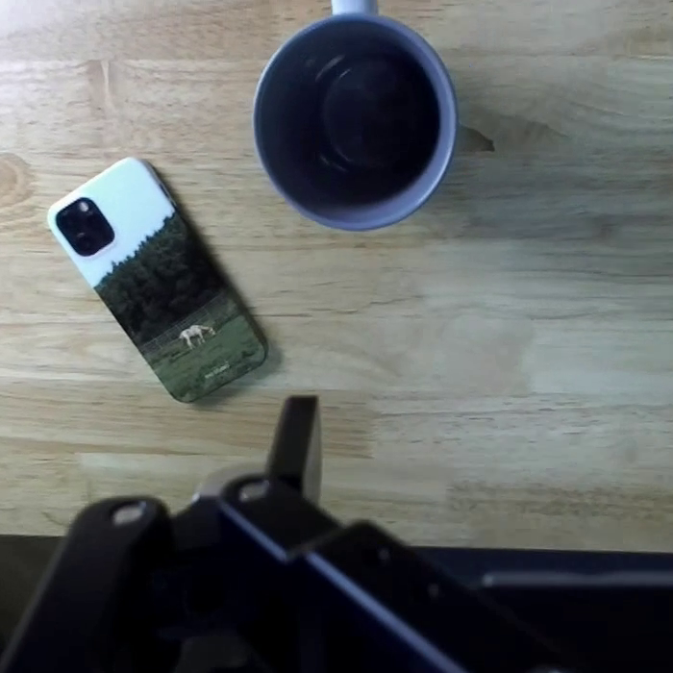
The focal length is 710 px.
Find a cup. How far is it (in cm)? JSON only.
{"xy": [356, 125], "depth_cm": 39.9}
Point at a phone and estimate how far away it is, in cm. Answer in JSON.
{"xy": [156, 283], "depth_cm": 43.9}
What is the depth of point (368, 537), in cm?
9.6
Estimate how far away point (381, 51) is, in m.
0.358
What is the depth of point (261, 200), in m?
0.427
